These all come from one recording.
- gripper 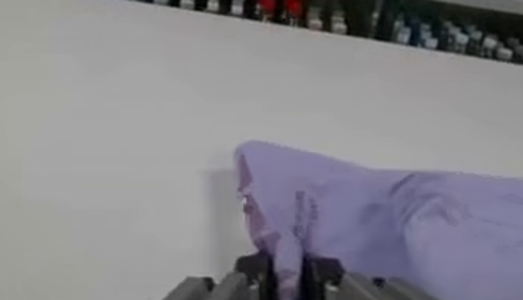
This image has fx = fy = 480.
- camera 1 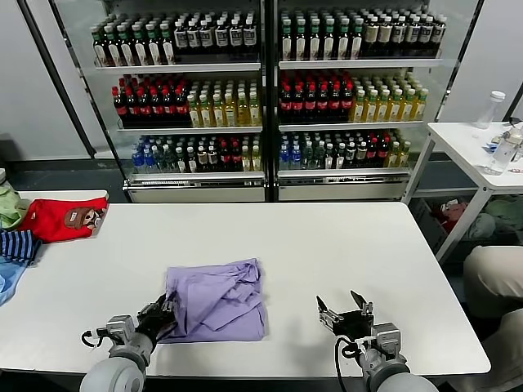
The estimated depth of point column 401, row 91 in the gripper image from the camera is 45.7 cm.
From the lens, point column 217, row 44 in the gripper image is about 48.9 cm away.
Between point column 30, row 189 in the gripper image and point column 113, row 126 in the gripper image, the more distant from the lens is point column 113, row 126 in the gripper image.
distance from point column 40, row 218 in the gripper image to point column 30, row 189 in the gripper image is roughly 2.7 cm
